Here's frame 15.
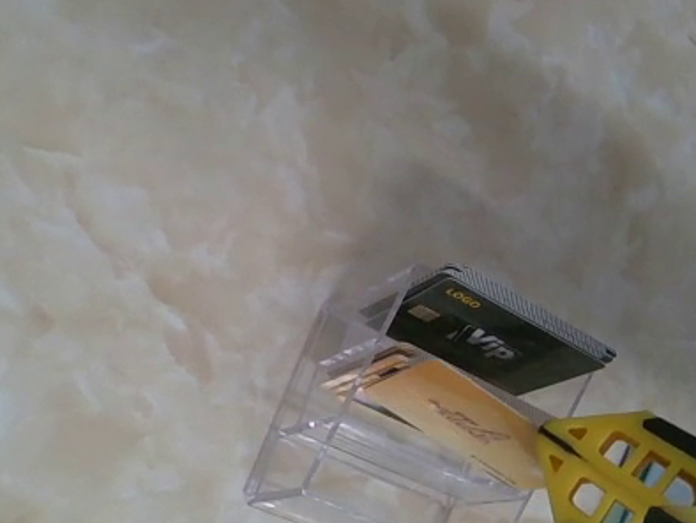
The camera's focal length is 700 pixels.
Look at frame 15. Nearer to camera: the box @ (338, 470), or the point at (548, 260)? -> The closer one is the box @ (338, 470).
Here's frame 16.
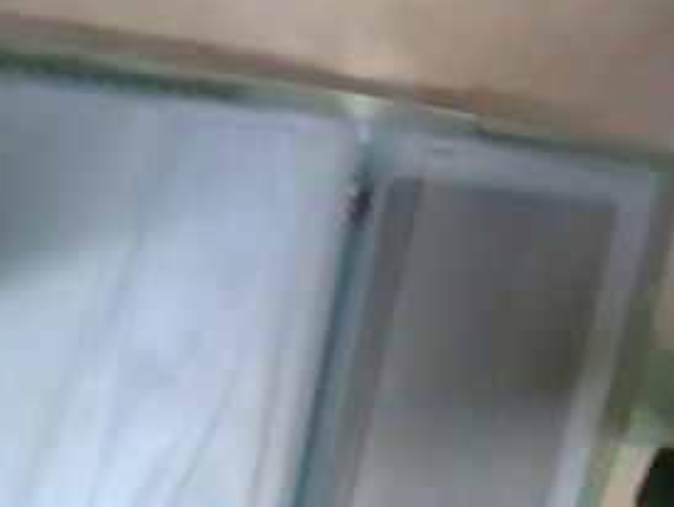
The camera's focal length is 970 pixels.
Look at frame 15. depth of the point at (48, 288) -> Close to 27.0 centimeters.
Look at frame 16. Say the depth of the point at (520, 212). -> Around 16.7 centimeters.
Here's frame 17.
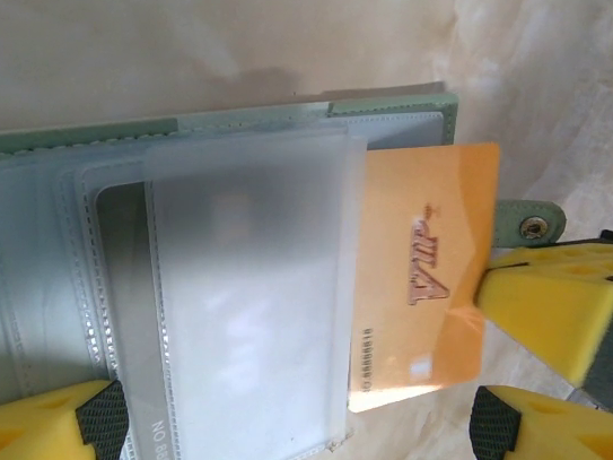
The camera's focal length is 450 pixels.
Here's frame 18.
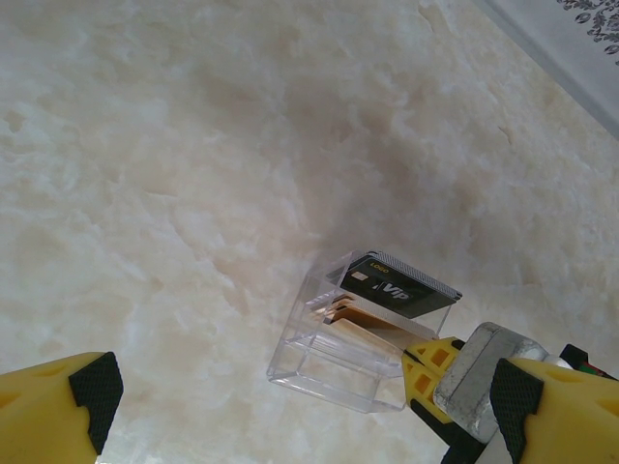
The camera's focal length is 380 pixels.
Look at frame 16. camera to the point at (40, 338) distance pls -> It's 12.6 centimeters away.
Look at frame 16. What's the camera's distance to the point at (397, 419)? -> Roughly 16.0 centimeters from the viewpoint.
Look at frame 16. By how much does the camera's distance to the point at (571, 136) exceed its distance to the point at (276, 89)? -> 3.9 centimeters farther.
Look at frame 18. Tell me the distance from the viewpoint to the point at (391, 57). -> The depth is 38.4 centimeters.
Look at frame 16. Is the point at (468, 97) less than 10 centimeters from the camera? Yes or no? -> No
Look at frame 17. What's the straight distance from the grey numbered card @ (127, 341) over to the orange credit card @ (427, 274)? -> 9.4 centimeters
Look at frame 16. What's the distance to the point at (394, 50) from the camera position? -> It's roughly 14.8 centimeters from the lens.
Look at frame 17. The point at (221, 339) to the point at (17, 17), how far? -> Around 7.5 centimeters.
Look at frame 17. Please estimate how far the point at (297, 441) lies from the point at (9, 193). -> About 10.9 centimeters, straight-line.
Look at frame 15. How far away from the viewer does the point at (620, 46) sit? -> It's about 41.2 centimeters away.
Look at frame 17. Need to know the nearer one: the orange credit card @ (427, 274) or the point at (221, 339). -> That's the point at (221, 339).
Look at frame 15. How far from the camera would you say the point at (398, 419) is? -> The depth is 32.3 centimeters.
